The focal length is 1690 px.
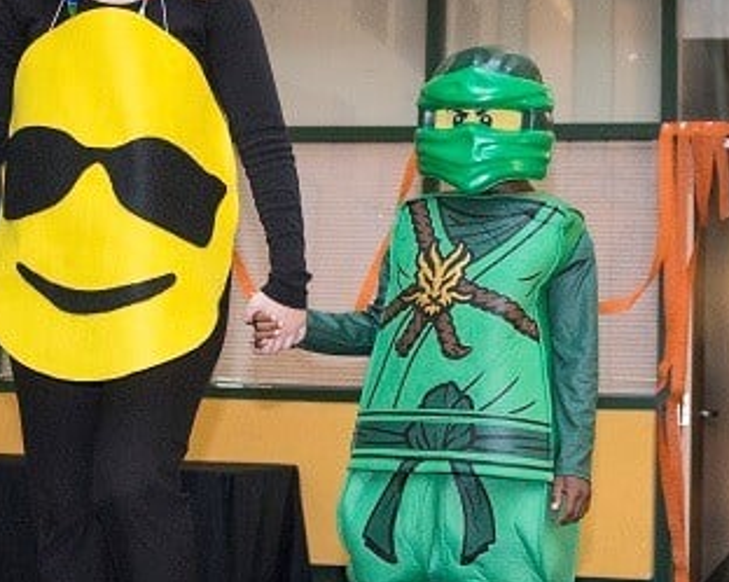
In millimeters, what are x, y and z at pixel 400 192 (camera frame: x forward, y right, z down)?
(5655, 121, -328)

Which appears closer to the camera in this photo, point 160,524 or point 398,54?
point 160,524

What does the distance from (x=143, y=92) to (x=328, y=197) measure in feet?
11.2

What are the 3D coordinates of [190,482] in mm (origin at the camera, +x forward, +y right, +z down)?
(4745, -491, 541)

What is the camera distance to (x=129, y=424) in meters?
2.35

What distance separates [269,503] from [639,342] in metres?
1.40

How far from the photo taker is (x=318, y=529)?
559 cm

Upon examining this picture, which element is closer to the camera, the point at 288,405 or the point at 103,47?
the point at 103,47

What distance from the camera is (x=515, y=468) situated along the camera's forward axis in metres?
2.59

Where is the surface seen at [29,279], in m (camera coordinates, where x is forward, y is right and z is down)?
(2.41, -0.48, -0.02)

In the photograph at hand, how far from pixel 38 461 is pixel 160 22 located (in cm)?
65

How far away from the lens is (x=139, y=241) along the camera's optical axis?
2.36 metres

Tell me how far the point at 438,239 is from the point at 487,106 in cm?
23

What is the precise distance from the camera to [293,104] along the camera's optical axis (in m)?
5.89

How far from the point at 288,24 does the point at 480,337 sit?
346cm

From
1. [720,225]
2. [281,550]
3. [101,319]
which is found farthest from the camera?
[720,225]

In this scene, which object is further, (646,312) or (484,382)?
(646,312)

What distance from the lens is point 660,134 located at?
18.2ft

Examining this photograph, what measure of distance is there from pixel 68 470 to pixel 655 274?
3384mm

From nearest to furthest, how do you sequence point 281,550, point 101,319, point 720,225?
point 101,319, point 281,550, point 720,225

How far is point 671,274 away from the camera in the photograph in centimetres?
545

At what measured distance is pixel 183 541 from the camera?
2.40 m

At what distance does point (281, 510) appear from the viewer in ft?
16.6
